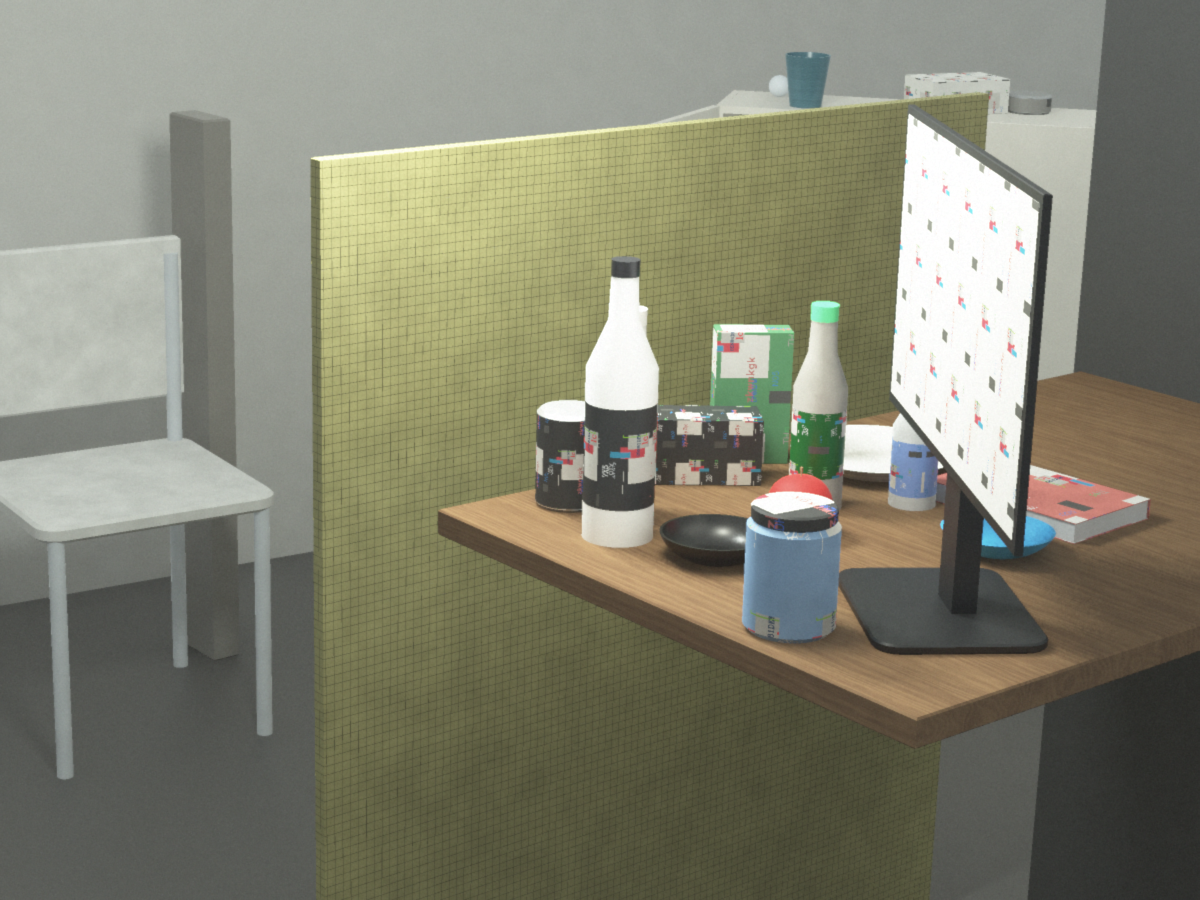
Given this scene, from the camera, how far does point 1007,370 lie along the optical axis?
2038 millimetres

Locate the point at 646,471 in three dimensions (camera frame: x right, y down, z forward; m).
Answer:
(0.049, 0.023, 2.460)

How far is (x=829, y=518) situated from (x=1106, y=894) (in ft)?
4.588

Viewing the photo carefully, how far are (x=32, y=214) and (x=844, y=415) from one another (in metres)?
2.580

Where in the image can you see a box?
[709, 445]

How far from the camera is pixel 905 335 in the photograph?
7.960 feet

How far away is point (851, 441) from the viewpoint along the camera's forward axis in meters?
2.843

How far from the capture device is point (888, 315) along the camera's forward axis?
10.806 ft

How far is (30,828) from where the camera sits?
3.886 m

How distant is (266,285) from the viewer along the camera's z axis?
502.8cm

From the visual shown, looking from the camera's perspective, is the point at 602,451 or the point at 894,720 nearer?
the point at 894,720

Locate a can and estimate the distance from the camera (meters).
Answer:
[560,456], 2.558 meters

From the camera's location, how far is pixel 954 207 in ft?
7.292

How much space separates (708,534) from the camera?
248.5 cm

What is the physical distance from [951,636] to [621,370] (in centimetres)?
45.0

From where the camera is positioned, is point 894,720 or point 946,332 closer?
point 894,720

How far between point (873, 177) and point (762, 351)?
22.32 inches

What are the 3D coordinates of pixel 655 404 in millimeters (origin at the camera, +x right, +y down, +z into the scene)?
(58, -47, 2452)

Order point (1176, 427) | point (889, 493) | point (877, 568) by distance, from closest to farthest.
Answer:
point (877, 568) < point (889, 493) < point (1176, 427)
